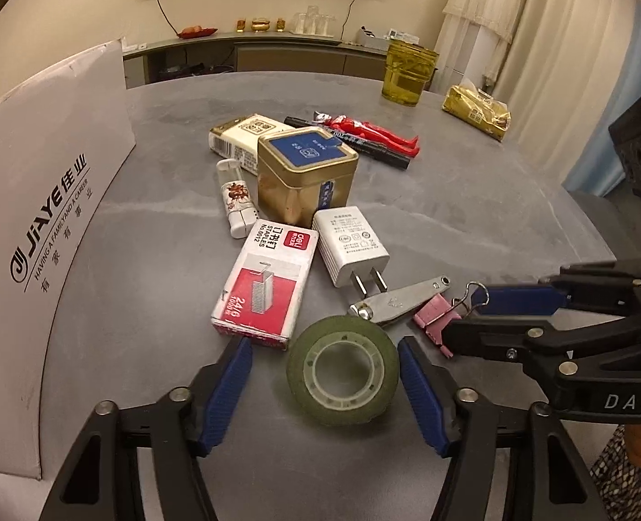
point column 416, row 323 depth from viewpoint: 14.6 cm
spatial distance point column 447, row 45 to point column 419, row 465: 194.9 cm
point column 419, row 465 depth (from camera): 9.7 cm
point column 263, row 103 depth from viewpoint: 31.8 cm
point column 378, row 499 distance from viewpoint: 8.6 cm
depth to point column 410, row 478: 9.3 cm
